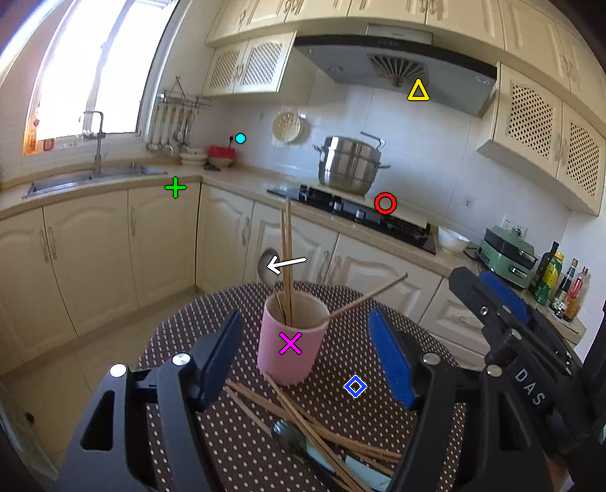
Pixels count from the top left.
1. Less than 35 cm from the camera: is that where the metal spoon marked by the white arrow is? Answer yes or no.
Yes
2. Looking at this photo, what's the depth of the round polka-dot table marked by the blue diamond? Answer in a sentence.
From the lens, the round polka-dot table marked by the blue diamond is about 30.5 cm away.
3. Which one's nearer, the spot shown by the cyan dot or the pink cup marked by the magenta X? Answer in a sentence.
Between the spot shown by the cyan dot and the pink cup marked by the magenta X, the one more in the foreground is the pink cup marked by the magenta X.
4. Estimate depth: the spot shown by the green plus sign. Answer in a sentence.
The image puts the spot shown by the green plus sign at a depth of 100.4 cm.
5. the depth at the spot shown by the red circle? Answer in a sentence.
The distance between the lens and the spot shown by the red circle is 105.3 cm.
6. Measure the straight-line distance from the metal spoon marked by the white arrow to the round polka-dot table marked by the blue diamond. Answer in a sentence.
distance from the metal spoon marked by the white arrow to the round polka-dot table marked by the blue diamond is roughly 22.2 cm
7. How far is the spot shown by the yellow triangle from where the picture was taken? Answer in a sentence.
The camera is separated from the spot shown by the yellow triangle by 90.7 cm.
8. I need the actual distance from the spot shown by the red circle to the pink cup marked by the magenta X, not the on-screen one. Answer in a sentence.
The real-world distance between the spot shown by the red circle and the pink cup marked by the magenta X is approximately 95.7 cm.
